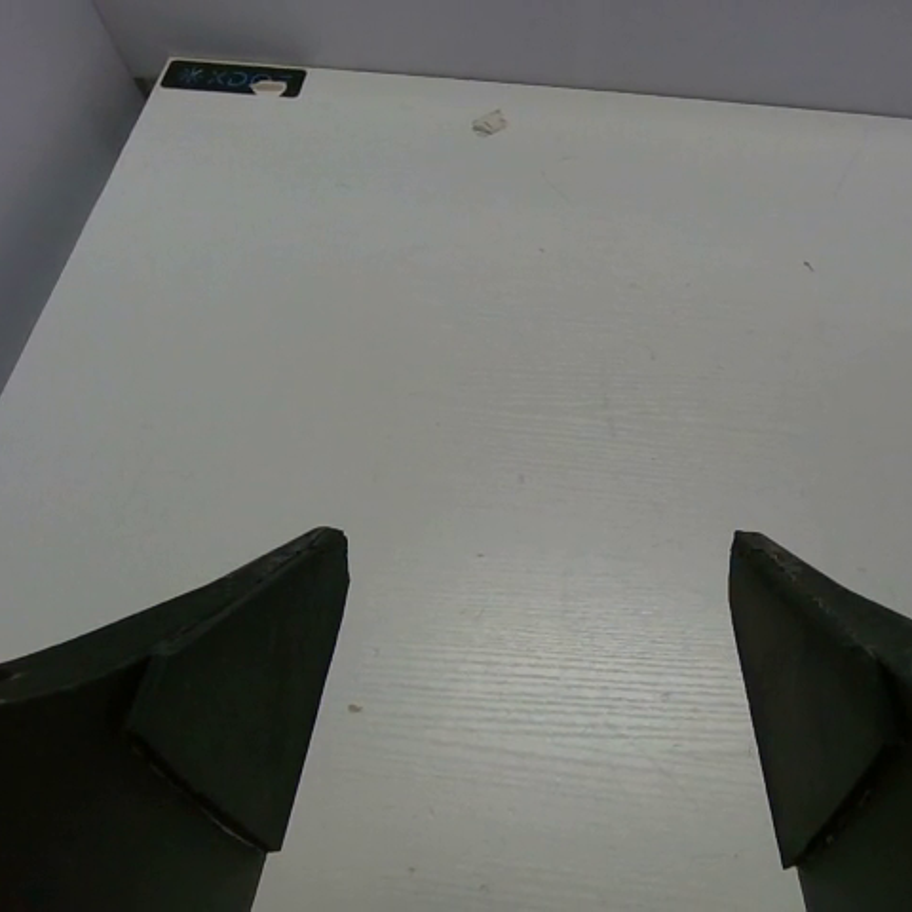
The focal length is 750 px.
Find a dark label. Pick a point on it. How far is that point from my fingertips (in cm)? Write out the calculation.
Where the fingertips would meet: at (534, 547), depth ≈ 14.9 cm
Dark label: at (185, 75), depth ≈ 59.8 cm
Forward = object depth - fingertip depth = 59.8 - 14.9 = 44.9 cm
Right of the fingertips ≈ -30.0 cm
Down from the fingertips ≈ -33.1 cm
Straight-line distance = √(forward² + right² + down²) = √(44.9² + (-30.0)² + (-33.1)²) = 63.3 cm
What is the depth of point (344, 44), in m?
0.591
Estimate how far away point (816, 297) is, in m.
0.511
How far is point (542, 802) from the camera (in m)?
0.357
